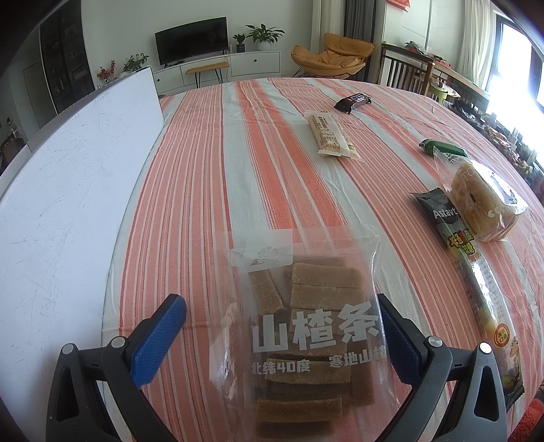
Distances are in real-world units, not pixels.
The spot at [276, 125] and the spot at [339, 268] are 20.6 centimetres apart.
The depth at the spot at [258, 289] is 9.8 centimetres.
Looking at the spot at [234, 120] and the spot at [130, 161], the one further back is the spot at [234, 120].
